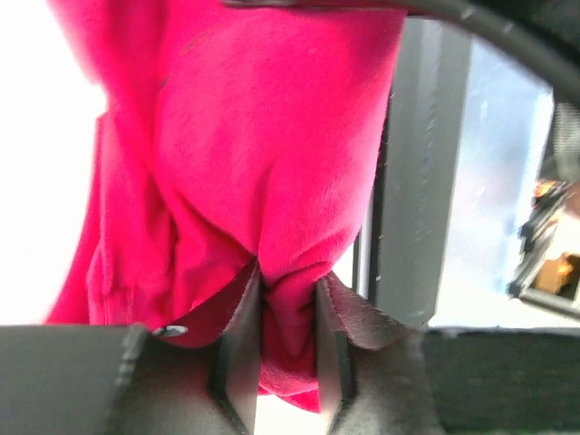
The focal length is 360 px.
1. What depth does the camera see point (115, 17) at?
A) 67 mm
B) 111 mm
B
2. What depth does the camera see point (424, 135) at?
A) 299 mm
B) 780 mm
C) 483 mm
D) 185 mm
A
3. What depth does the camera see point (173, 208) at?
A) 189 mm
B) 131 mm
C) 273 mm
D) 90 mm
B
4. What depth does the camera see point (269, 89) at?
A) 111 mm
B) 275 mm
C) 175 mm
A
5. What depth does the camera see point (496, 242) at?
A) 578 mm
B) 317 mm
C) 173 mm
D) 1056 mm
A
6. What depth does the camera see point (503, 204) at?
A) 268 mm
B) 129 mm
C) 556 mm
C
